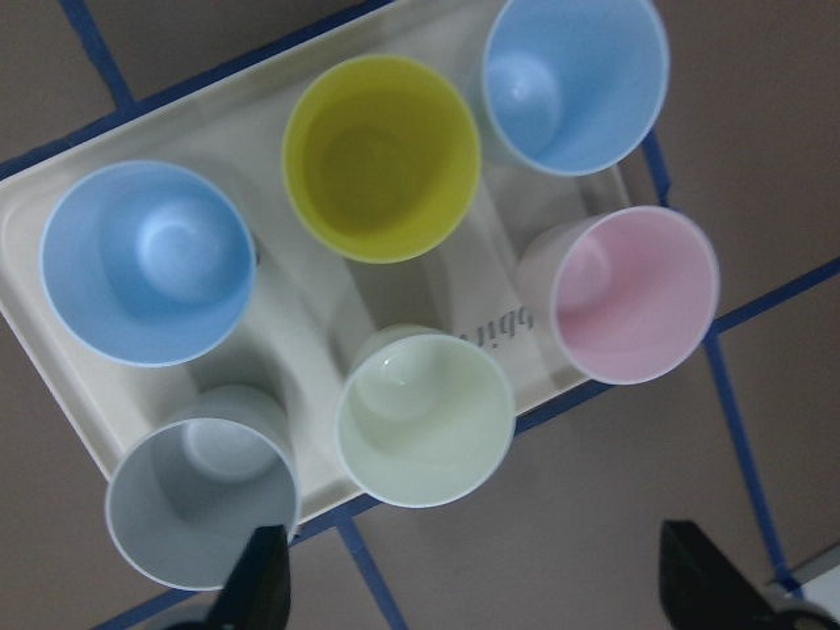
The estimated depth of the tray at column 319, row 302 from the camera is 31.6cm.
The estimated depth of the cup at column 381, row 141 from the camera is 28.9cm.
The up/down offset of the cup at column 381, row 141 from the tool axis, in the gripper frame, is 12.6cm up.
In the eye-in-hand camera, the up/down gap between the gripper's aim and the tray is 4.7cm up.
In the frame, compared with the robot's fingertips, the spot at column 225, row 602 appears lower.
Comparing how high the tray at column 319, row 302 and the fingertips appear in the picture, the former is higher.
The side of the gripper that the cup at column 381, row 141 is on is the left.
